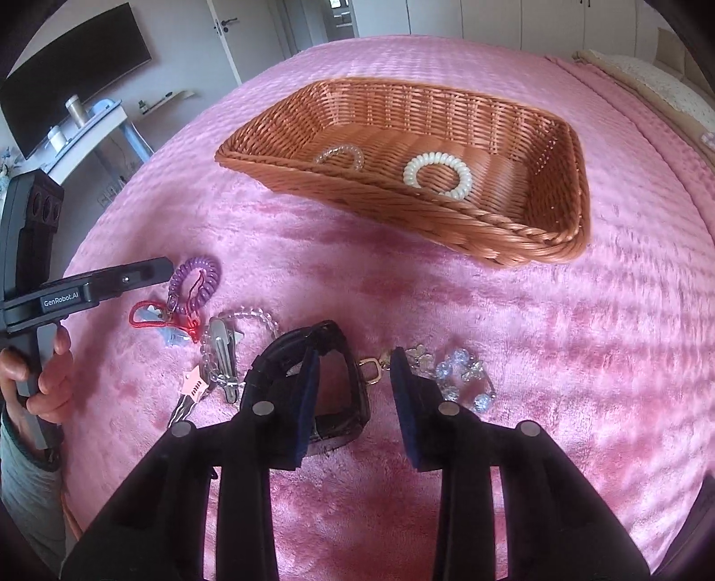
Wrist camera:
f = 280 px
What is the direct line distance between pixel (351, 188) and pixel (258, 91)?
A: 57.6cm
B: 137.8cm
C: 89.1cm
A
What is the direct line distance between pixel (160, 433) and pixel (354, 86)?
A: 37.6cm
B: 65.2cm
A
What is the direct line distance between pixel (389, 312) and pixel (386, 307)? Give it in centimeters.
0.4cm.
